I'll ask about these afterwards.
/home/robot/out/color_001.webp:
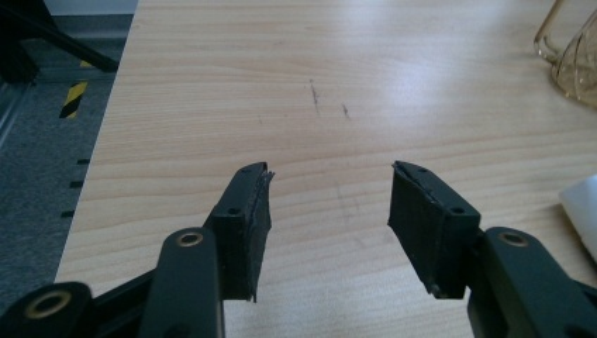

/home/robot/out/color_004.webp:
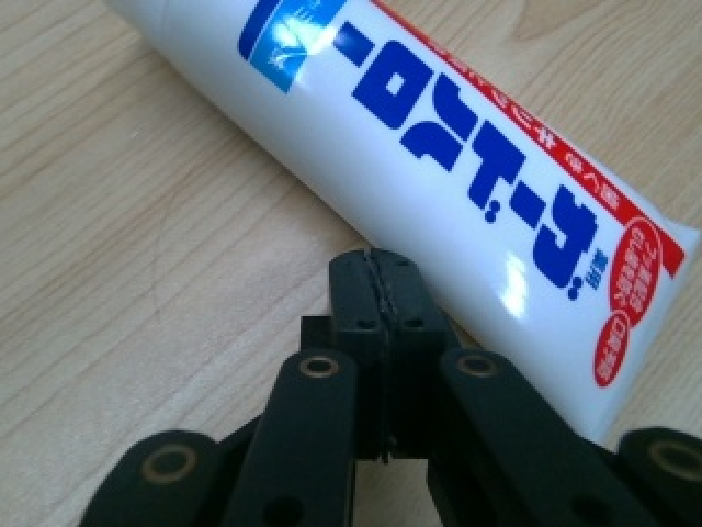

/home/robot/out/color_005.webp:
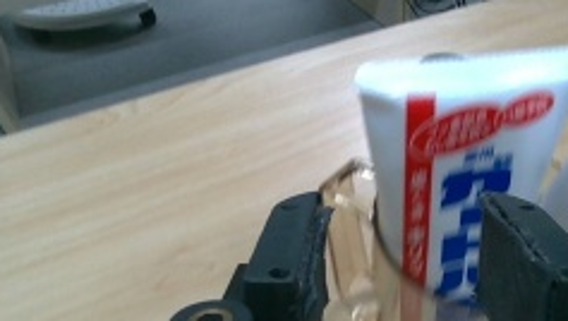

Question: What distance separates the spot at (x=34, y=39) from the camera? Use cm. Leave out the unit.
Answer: 174.4

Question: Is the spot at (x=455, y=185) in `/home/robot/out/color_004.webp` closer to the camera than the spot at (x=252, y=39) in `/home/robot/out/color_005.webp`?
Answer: Yes.

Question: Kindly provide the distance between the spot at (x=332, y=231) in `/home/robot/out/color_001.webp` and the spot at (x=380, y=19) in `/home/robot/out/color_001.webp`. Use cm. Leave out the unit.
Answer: 24.7

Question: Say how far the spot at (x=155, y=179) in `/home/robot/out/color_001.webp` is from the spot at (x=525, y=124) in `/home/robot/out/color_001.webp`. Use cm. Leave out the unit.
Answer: 26.7

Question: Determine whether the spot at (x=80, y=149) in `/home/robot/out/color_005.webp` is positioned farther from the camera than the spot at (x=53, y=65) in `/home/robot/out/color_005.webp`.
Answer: No.

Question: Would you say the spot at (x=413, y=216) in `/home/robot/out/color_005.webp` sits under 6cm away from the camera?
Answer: No.

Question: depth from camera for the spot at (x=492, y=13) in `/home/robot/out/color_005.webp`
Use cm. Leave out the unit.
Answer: 48.5

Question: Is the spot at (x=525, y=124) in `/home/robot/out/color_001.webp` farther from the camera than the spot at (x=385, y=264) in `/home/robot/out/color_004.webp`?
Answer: Yes.

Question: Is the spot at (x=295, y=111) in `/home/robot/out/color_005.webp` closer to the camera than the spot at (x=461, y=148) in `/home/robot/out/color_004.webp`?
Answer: No.

